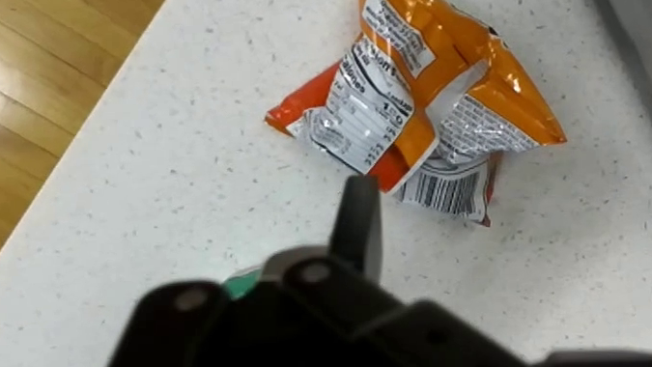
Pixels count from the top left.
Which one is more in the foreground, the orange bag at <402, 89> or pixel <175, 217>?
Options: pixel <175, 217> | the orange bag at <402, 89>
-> the orange bag at <402, 89>
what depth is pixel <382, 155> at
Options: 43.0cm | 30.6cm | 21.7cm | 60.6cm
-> 30.6cm
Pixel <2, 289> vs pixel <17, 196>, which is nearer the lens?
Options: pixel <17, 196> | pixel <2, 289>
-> pixel <2, 289>
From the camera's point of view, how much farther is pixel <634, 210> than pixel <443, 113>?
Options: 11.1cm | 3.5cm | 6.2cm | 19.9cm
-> 6.2cm
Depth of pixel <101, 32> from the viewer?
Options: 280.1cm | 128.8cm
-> 128.8cm
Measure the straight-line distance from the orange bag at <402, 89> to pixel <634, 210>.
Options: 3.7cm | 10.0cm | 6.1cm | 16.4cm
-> 16.4cm
